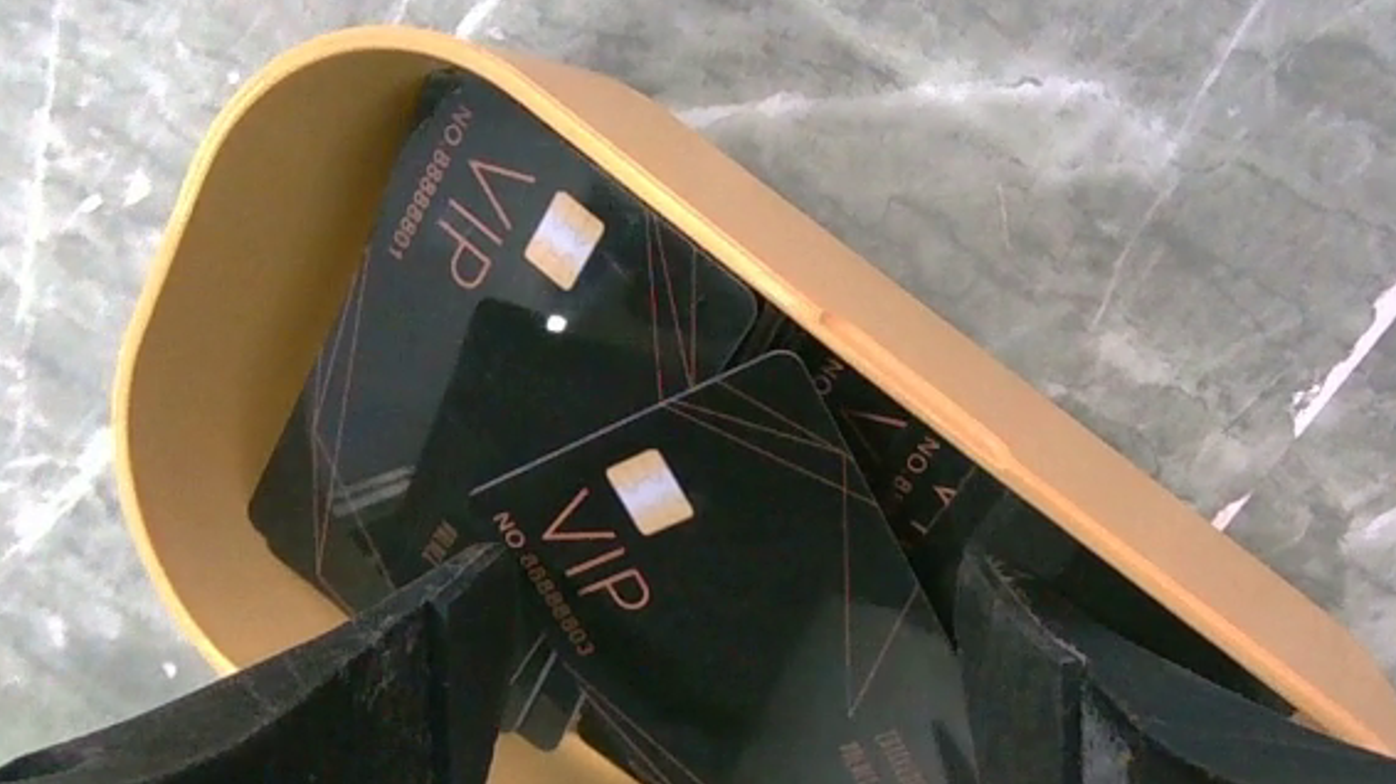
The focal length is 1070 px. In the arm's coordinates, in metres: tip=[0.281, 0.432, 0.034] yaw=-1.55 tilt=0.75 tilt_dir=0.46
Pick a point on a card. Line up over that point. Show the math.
Card: at (753, 644)
Where the gripper would land: (735, 578)
Offset right in the picture: about 0.004 m
Offset up in the picture: about -0.009 m
Picture right, in the arm's axes = (cos(yaw), sin(yaw)) = (cos(-1.55), sin(-1.55)) = (0.021, -1.000)
Picture up, in the arm's axes = (-sin(yaw), cos(yaw)) = (1.000, 0.021)
Move = offset right * picture right + offset up * picture up = 0.004 * (0.021, -1.000) + (-0.009) * (1.000, 0.021) = (-0.009, -0.004) m
New position = tip + move = (0.281, 0.432) + (-0.009, -0.004) = (0.272, 0.428) m
Distance to move = sqrt((-0.009)^2 + (-0.004)^2) = 0.010 m
Lined up before moving (within 0.02 m)? 0.010 < 0.02, so yes
